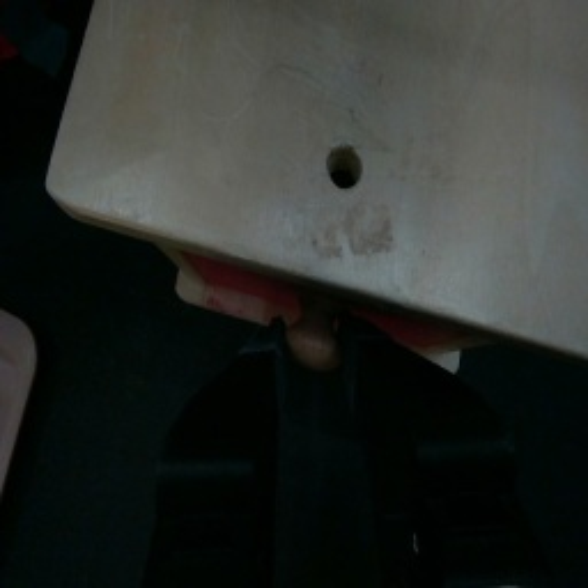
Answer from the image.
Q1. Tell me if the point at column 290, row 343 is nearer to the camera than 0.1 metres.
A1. no

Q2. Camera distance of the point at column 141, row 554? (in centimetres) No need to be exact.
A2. 19

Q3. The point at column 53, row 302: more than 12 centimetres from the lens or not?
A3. yes

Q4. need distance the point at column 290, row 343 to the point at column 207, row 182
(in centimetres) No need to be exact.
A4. 6

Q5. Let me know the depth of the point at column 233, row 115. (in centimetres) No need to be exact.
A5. 10

